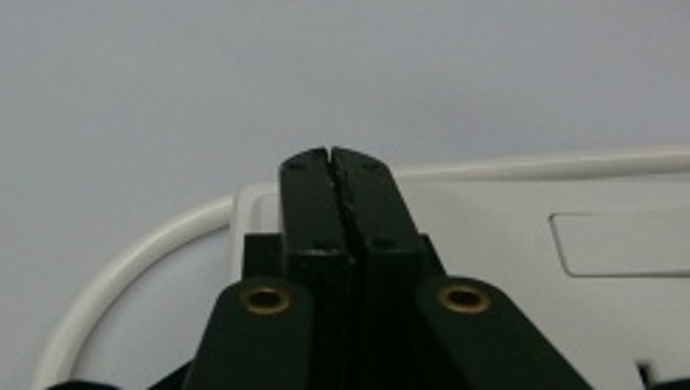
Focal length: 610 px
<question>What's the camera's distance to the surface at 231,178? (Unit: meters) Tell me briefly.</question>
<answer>Around 0.16 meters.</answer>
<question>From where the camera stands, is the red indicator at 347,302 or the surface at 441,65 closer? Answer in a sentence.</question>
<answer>This image doesn't seem to have a red indicator in it.</answer>
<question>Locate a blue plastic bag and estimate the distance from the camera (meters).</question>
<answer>I can't see the blue plastic bag here.</answer>
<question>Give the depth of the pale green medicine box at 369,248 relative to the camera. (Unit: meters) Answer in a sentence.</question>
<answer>There isn't a pale green medicine box in this view.</answer>
